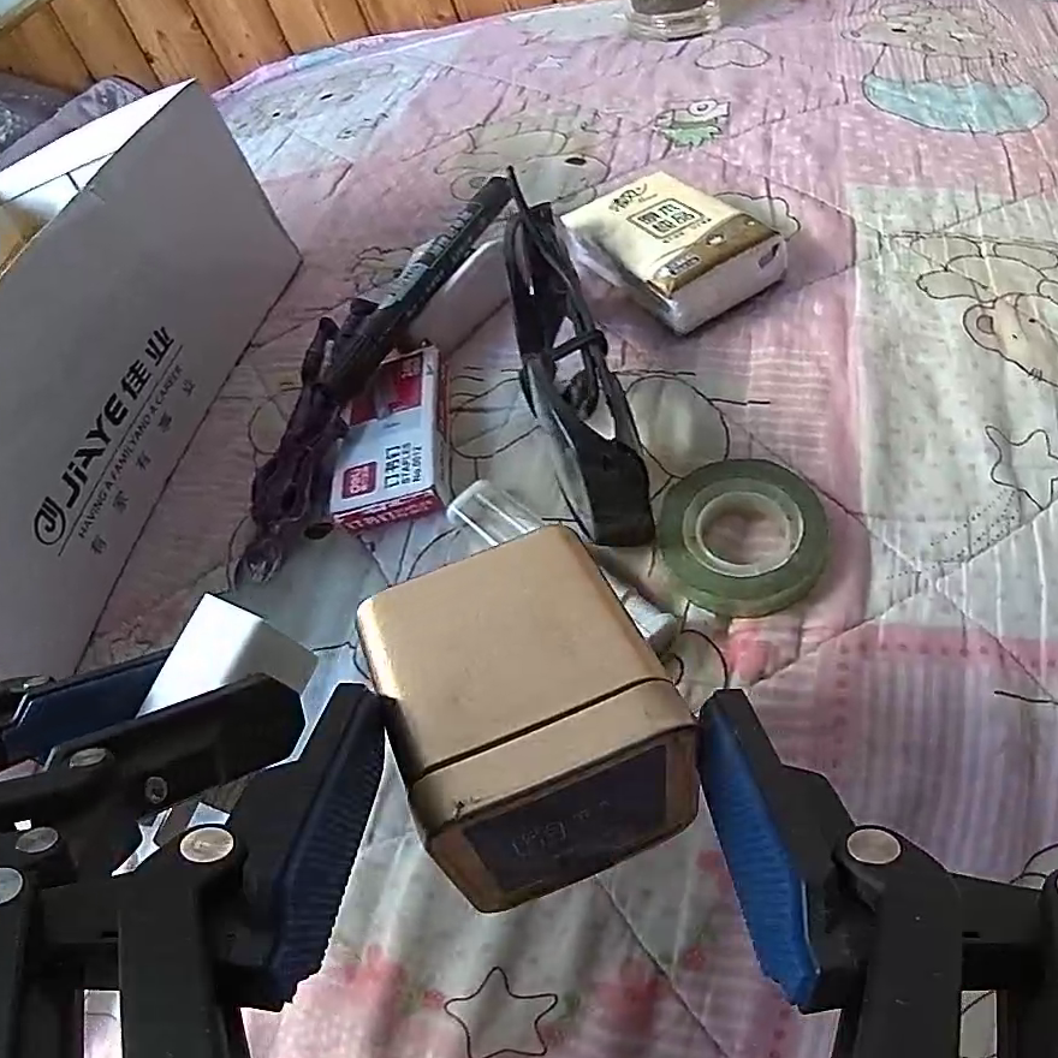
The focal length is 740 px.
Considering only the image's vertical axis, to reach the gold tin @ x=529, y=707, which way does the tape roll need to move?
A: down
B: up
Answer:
A
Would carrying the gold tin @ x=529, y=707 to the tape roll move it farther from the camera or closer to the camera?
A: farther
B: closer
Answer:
A
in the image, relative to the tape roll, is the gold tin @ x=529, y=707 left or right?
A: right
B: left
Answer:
B
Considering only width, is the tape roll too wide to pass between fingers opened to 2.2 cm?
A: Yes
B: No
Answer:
A
